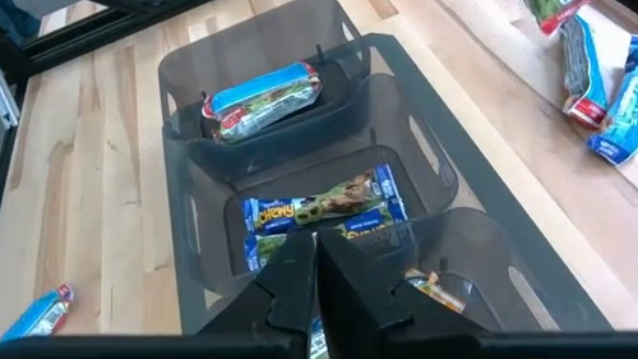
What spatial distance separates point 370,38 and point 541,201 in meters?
0.266

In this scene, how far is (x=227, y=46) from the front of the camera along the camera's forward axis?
443 mm

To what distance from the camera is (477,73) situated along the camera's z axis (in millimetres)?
434

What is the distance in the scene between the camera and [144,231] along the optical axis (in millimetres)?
406

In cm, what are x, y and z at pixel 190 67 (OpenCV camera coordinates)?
(-14.1, -12.3, 44.5)

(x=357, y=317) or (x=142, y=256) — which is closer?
(x=357, y=317)

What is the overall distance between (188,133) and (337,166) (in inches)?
6.87

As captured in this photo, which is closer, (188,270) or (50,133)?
(188,270)

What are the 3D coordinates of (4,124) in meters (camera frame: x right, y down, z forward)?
(-0.454, -0.079, 0.559)

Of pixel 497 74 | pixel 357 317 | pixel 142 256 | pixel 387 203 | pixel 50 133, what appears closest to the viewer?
pixel 357 317

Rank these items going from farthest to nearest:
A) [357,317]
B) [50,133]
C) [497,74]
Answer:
1. [50,133]
2. [497,74]
3. [357,317]

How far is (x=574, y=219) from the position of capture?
0.331m

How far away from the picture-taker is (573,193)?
1.126ft

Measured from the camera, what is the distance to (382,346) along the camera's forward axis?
0.062m

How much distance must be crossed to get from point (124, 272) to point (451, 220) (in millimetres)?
296

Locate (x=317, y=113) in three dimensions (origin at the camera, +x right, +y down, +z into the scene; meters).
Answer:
(-0.003, -0.059, 0.374)

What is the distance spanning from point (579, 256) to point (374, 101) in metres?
0.195

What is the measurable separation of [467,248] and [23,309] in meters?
0.411

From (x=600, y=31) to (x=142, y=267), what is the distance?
50.2cm

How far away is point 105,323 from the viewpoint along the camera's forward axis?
356 millimetres

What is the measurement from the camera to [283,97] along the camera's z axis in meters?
0.429

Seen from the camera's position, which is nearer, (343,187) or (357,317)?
(357,317)

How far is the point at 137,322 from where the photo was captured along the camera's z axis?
0.352m
